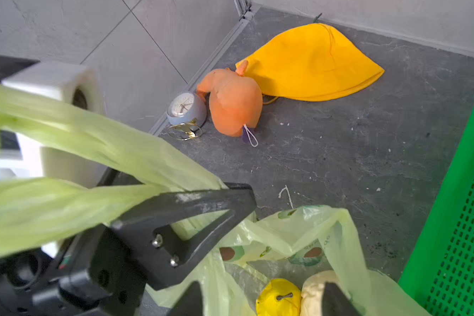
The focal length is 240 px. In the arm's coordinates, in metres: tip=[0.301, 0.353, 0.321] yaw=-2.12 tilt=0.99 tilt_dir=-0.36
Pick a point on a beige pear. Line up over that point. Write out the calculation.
Beige pear: pixel (312, 306)
Spot straight below the gripper: (325, 295)
Gap right in the image ≈ -0.009 m
Gap up in the image ≈ -0.010 m
Image right, in the arm's axes = (cos(yaw), sin(yaw)) = (cos(-2.12), sin(-2.12)) = (-0.522, -0.853)
Image up, in the arm's axes = (-sin(yaw), cos(yaw)) = (0.853, -0.522)
Move = gap right × image right + gap up × image up = -0.009 × (-0.522, -0.853) + (-0.010) × (0.853, -0.522) = (-0.004, 0.013) m
Goal = tip + move = (0.301, 0.353) + (-0.004, 0.013) = (0.297, 0.366) m
Length of the move = √((-0.004)² + 0.013²) = 0.014 m
Lined up already (within 0.02 m)? 0.014 < 0.02, so yes
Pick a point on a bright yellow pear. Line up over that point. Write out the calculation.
Bright yellow pear: pixel (278, 310)
Spot straight below the gripper: (325, 295)
Gap right in the image ≈ -0.049 m
Gap up in the image ≈ -0.015 m
Image right, in the arm's axes = (cos(yaw), sin(yaw)) = (cos(-2.12), sin(-2.12)) = (-0.522, -0.853)
Image up, in the arm's axes = (-sin(yaw), cos(yaw)) = (0.853, -0.522)
Move = gap right × image right + gap up × image up = -0.049 × (-0.522, -0.853) + (-0.015) × (0.853, -0.522) = (0.013, 0.050) m
Goal = tip + move = (0.301, 0.353) + (0.013, 0.050) = (0.314, 0.403) m
Length of the move = √(0.013² + 0.050²) = 0.052 m
Lined up already (within 0.02 m)? 0.052 ≥ 0.02, so no
